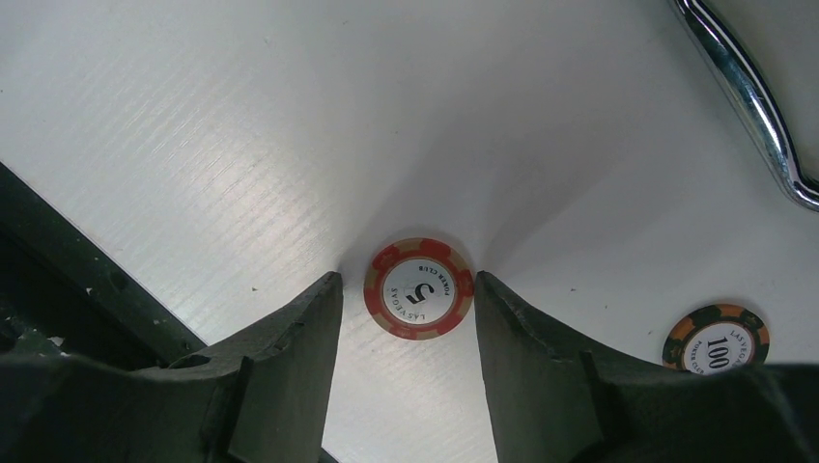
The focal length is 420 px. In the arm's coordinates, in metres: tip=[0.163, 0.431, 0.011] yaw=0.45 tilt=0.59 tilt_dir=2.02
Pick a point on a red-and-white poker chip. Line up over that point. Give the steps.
Red-and-white poker chip: at (419, 285)
Going straight down, the gripper lands at: (408, 275)
Gap right in the image ≈ 0.004 m
Gap up in the image ≈ -0.004 m
Image right, in the arm's axes = (cos(yaw), sin(yaw)) = (cos(0.45), sin(0.45)) = (0.900, 0.435)
Image up, in the arm's axes = (-sin(yaw), cos(yaw)) = (-0.435, 0.900)
Move = gap right × image right + gap up × image up = 0.004 × (0.900, 0.435) + (-0.004) × (-0.435, 0.900) = (0.005, -0.002) m
Target = tip + move = (0.163, 0.431) + (0.005, -0.002) = (0.168, 0.429) m
Length of the move = √(0.005² + (-0.002)²) = 0.005 m
Already lined up (within 0.02 m)? 0.005 < 0.02, so yes
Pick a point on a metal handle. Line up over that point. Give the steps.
Metal handle: at (738, 74)
Going straight down, the gripper lands at: (408, 275)
Gap right in the image ≈ 0.101 m
Gap up in the image ≈ 0.070 m
Image right, in the arm's axes = (cos(yaw), sin(yaw)) = (cos(0.45), sin(0.45)) = (0.900, 0.435)
Image up, in the arm's axes = (-sin(yaw), cos(yaw)) = (-0.435, 0.900)
Move = gap right × image right + gap up × image up = 0.101 × (0.900, 0.435) + 0.070 × (-0.435, 0.900) = (0.060, 0.107) m
Target = tip + move = (0.163, 0.431) + (0.060, 0.107) = (0.223, 0.538) m
Length of the move = √(0.060² + 0.107²) = 0.123 m
Already lined up (within 0.02 m)? 0.123 ≥ 0.02, so no
